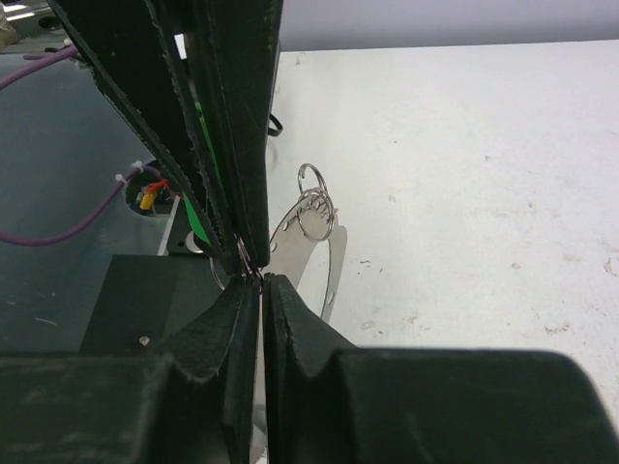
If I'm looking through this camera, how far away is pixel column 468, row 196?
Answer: 43.8 centimeters
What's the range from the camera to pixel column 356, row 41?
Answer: 62.6 centimeters
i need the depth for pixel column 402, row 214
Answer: 42.6 centimeters
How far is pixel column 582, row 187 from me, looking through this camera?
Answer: 44.4 centimeters
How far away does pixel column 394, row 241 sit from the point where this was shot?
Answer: 40.6 centimeters
